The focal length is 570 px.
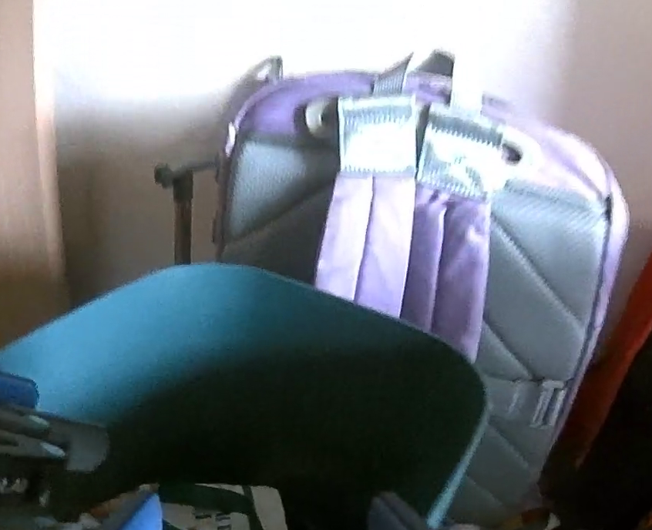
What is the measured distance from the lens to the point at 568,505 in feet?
1.542

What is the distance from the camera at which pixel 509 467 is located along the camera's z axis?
44.8 cm

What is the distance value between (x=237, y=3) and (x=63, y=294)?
43.3cm

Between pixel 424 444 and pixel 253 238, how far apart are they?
7.67 inches

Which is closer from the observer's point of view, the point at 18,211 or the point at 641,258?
the point at 641,258

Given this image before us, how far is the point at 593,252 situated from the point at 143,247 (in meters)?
0.562

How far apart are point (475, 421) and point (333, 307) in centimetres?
12.5

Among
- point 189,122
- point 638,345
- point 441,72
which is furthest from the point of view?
point 189,122

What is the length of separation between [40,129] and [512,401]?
0.575 meters

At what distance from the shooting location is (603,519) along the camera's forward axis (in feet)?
1.508

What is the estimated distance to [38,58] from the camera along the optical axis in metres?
0.565

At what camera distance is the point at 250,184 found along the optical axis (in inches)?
16.03

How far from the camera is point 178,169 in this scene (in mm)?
564

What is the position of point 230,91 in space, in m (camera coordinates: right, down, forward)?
(-0.101, -0.196, 0.611)

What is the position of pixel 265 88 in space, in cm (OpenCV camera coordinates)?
(-4.0, -12.4, 38.5)

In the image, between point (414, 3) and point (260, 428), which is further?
point (414, 3)

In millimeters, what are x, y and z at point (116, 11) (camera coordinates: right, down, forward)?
(-241, -319, 615)

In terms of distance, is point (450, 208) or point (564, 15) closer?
point (450, 208)

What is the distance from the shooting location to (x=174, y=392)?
0.384 metres

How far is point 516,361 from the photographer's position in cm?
39.7

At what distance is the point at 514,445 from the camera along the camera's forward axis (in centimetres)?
43.5

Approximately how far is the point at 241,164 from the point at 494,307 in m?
0.203

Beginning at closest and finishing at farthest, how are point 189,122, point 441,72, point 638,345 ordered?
point 441,72, point 638,345, point 189,122
